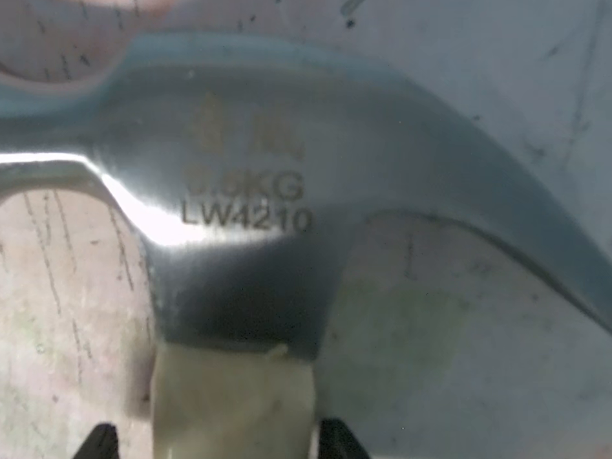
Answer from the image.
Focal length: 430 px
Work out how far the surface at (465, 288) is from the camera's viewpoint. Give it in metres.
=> 0.098
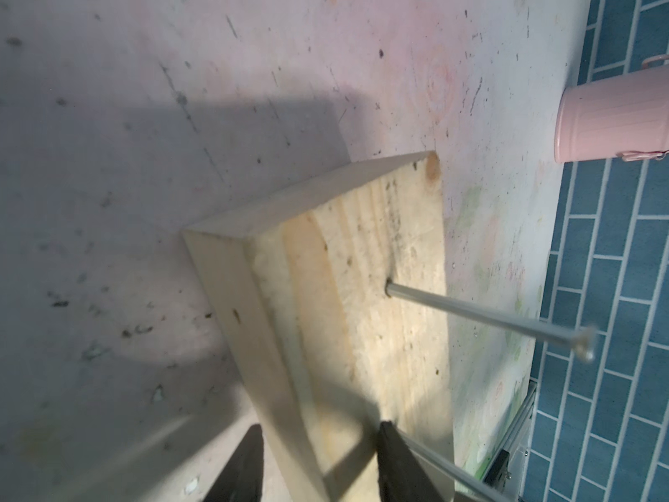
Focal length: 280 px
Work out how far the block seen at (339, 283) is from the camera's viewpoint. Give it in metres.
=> 0.075
